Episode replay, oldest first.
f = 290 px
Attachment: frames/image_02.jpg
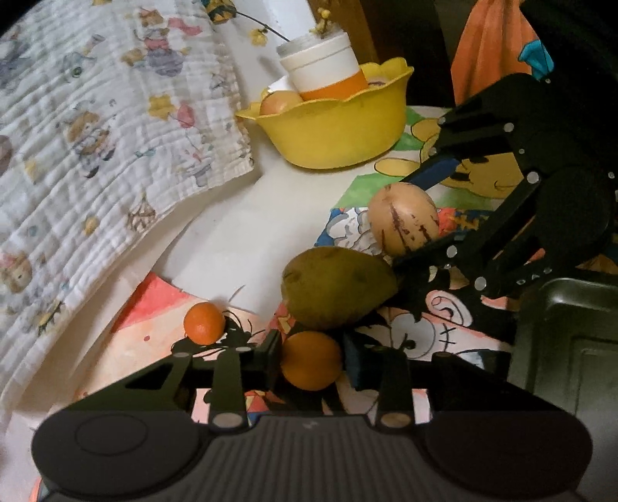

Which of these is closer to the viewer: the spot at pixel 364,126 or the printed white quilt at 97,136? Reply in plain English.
The printed white quilt at 97,136 is nearer the lens.
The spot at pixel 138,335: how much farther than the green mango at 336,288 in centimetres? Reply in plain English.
I'd say 7.9 cm.
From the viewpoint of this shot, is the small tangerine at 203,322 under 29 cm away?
yes
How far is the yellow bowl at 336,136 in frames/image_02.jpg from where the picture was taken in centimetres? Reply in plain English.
The camera is 27.0 cm from the yellow bowl at 336,136 in frames/image_02.jpg.
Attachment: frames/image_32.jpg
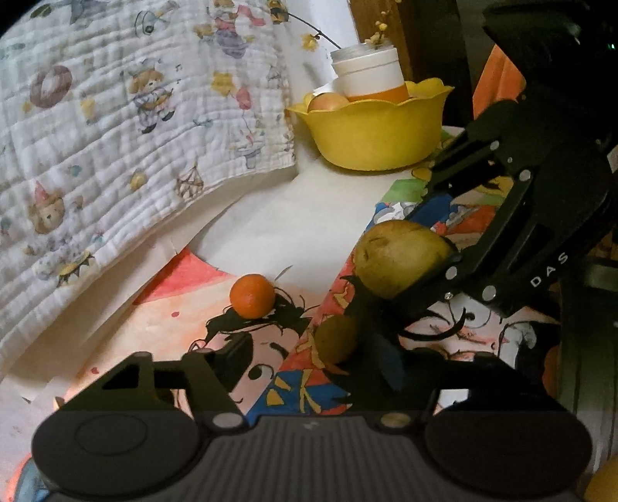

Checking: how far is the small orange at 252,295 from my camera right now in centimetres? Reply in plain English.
It's roughly 19.9 cm from the lens.
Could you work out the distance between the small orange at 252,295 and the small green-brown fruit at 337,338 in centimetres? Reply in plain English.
Best guess: 7.2 cm.
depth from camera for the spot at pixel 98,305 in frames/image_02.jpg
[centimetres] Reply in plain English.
20.6 cm, roughly.
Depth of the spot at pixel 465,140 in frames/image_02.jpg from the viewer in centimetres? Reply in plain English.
Estimated at 15.1 cm.
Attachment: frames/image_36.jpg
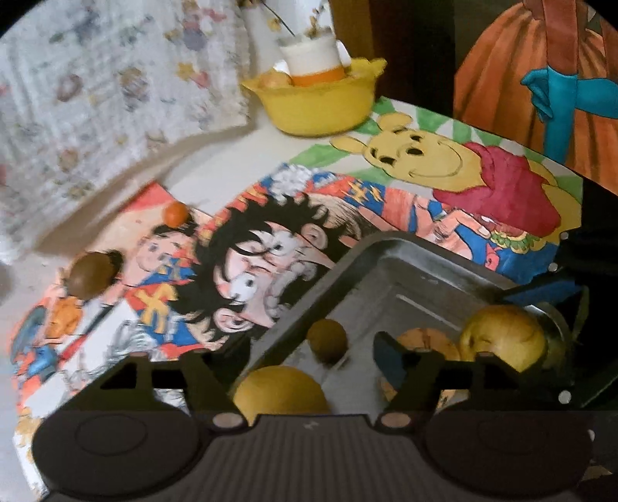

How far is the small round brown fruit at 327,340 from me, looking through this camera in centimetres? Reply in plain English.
Close to 18.8 cm.
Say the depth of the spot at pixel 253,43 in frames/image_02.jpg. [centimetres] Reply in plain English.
Around 28.5 cm.
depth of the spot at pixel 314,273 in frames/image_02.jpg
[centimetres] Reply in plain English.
I'd estimate 16.2 cm.
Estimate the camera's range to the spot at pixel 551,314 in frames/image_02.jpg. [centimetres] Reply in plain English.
About 13.4 cm from the camera.
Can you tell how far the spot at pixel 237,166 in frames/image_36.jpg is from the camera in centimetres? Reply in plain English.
39.6 cm or so.
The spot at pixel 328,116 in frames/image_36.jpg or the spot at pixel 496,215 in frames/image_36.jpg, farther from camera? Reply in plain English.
That would be the spot at pixel 328,116 in frames/image_36.jpg.
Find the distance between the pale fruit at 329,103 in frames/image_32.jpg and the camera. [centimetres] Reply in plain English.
Its depth is about 29.8 cm.
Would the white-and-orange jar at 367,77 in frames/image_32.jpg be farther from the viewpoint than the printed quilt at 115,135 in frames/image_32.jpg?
yes
